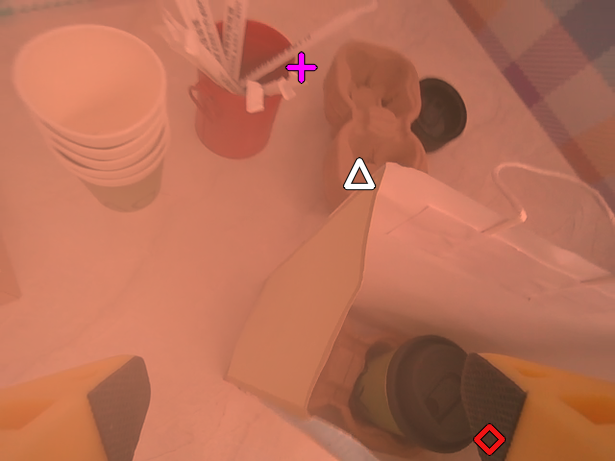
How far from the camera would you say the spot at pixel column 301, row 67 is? Roughly 51.9 centimeters from the viewpoint.
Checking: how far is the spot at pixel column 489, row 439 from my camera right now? 8.2 centimeters from the camera.
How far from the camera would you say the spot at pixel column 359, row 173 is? Depth: 43.0 centimeters.
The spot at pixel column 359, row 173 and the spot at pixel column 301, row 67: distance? Close to 19.5 centimeters.
